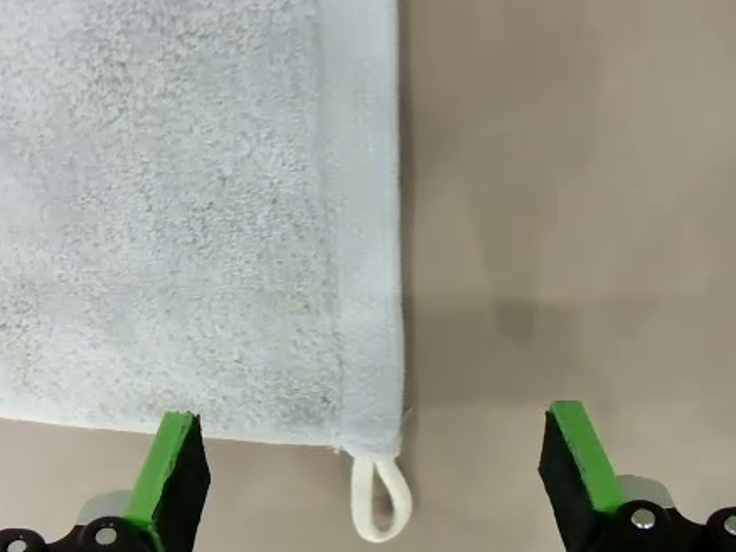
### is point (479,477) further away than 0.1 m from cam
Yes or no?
Yes

